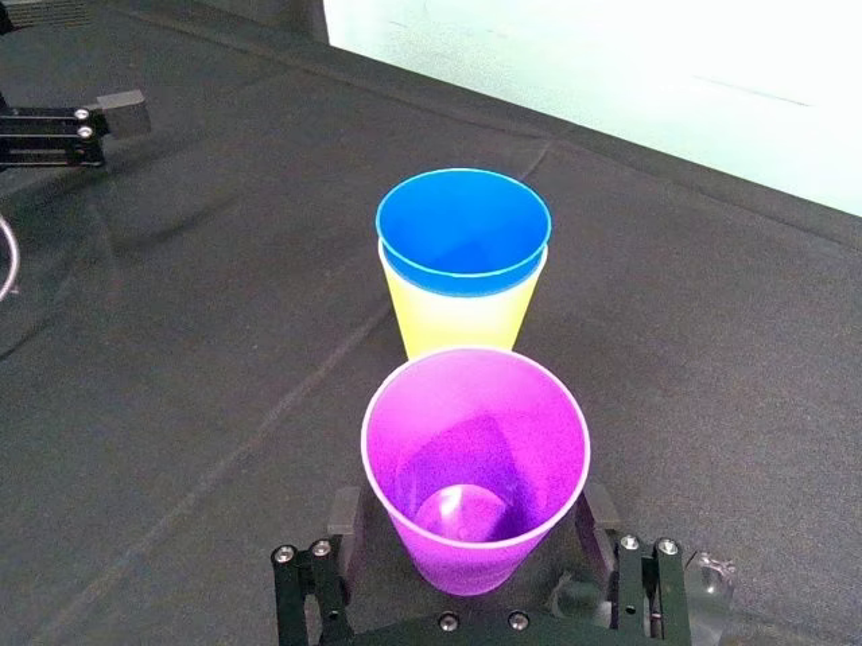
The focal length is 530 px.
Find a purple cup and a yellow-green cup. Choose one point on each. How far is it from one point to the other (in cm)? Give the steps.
Purple cup: at (473, 459), depth ≈ 20.4 cm
Yellow-green cup: at (457, 320), depth ≈ 19.4 cm
Difference in the image plane ≈ 5.3 cm
Depth difference = 20.4 - 19.4 = 1.0 cm
Distance = √(difference in the image plane² + depth difference²) = √(5.3² + 1.0²) = 5.4 cm
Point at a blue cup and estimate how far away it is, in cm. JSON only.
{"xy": [462, 229], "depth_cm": 22.7}
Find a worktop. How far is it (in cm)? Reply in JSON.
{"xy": [189, 351], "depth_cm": 27.2}
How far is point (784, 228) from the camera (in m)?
0.34
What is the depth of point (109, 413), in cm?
24.8
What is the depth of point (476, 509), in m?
0.21
